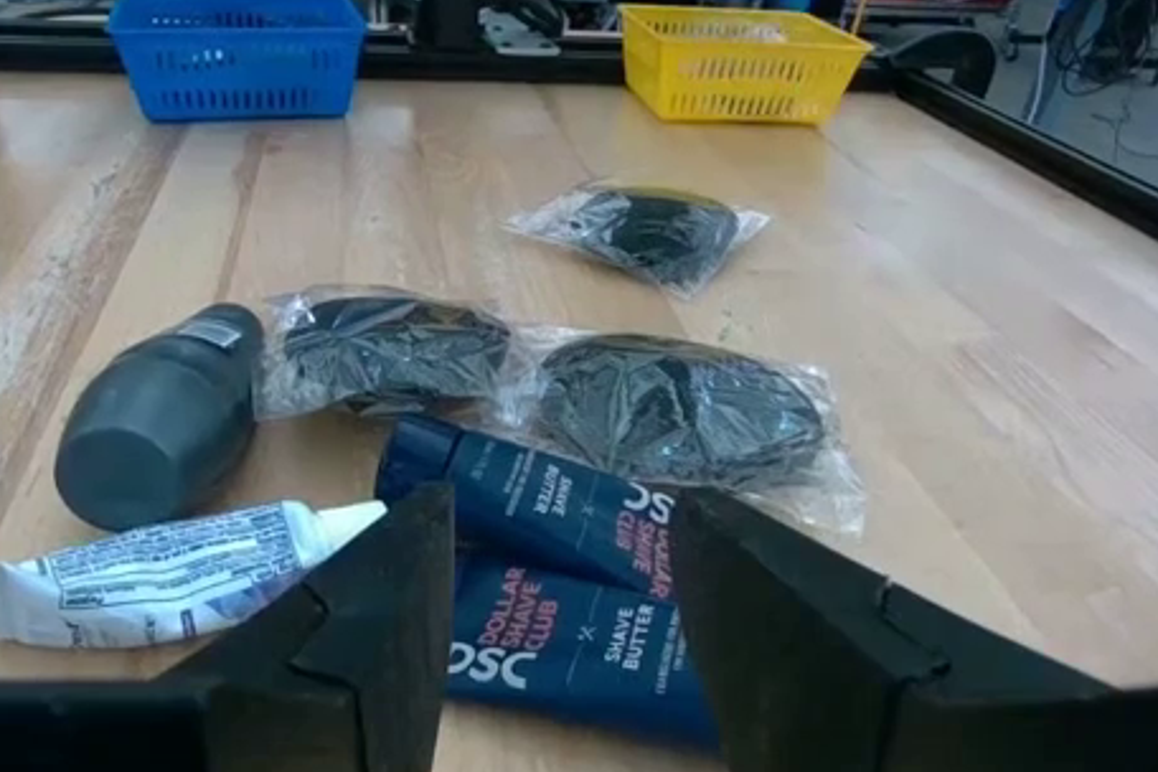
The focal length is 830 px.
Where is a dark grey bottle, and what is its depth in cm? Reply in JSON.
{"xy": [161, 420], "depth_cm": 21.0}
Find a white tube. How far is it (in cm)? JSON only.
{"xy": [166, 582], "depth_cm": 19.8}
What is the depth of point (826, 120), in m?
0.606
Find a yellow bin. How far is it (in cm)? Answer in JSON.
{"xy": [725, 64], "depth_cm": 54.9}
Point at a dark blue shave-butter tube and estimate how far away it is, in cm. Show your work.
Position in the image: (567, 646)
Edges: (574, 719), (601, 585)
Apparent span = √((601 - 574)² + (719 - 585)²) = 137 px
Real span ≈ 3.3 cm
Depth = focal length × real span / apparent span = 830 × 3.3 / 137 = 20.0 cm
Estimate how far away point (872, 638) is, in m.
0.065
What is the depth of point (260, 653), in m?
0.063
